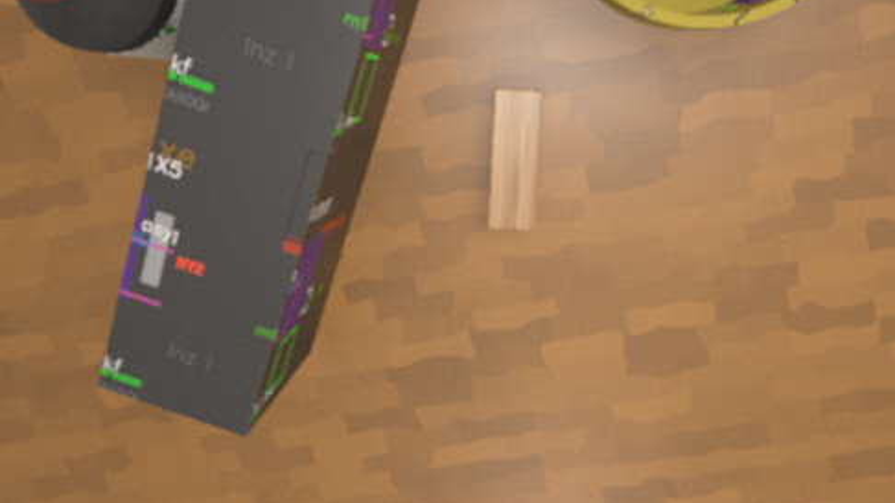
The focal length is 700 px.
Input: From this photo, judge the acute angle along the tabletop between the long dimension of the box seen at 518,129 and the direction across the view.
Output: ~88°
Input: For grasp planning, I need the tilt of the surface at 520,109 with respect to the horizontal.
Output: ~0°
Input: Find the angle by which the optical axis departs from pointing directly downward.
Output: ~13°
